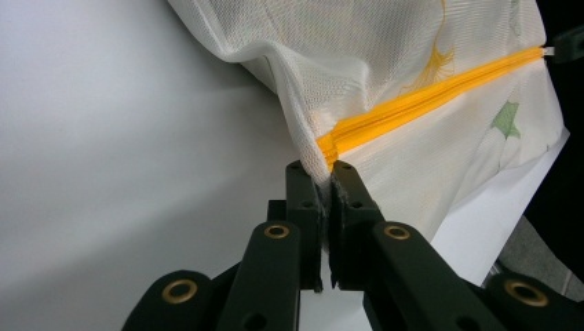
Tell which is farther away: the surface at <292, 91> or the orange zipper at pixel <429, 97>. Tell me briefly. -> It would be the orange zipper at pixel <429, 97>.
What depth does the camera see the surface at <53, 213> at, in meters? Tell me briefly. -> It's about 0.103 m away.
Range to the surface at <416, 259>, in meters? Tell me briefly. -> About 0.061 m from the camera.
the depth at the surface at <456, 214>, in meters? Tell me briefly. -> Approximately 0.202 m.
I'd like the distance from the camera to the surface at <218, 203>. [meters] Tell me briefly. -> Estimated at 0.130 m.
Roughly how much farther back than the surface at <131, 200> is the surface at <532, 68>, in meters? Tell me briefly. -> Approximately 0.132 m.
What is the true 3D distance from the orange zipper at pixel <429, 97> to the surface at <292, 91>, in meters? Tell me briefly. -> 0.106 m
